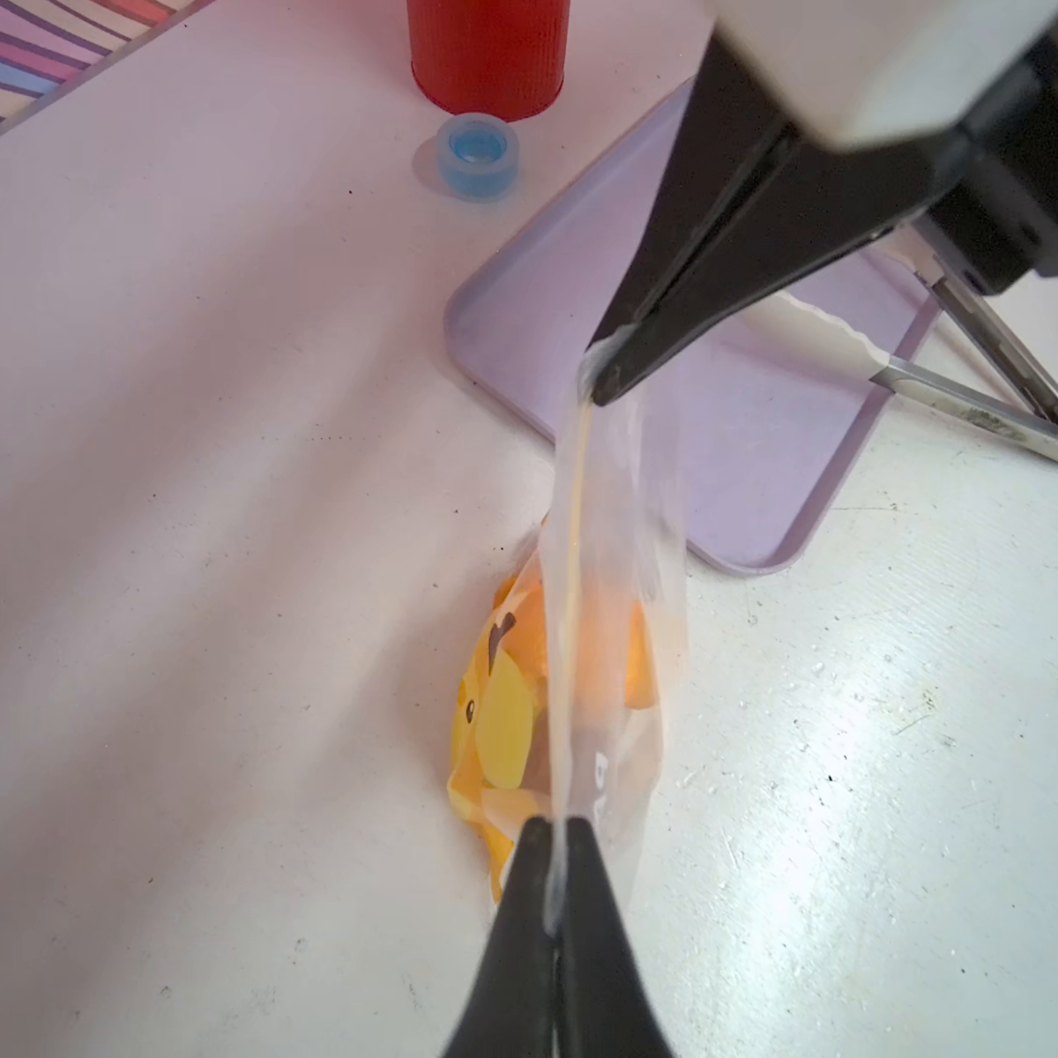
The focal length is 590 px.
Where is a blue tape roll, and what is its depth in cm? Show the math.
Location: (474, 137)
Endpoints: (477, 114), (477, 200)
Size in pixels = 200 - 114 = 86 px
Real size ≈ 5.2 cm
Depth = focal length × real size / size in pixels = 590 × 5.2 / 86 = 35.7 cm
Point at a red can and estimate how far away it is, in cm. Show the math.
Location: (487, 46)
Endpoints: (412, 60), (563, 60)
Size in pixels = 563 - 412 = 151 px
Real size ≈ 9.9 cm
Depth = focal length × real size / size in pixels = 590 × 9.9 / 151 = 38.7 cm
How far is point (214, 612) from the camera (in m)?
0.26
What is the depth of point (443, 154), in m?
0.36
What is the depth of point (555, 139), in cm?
39.7
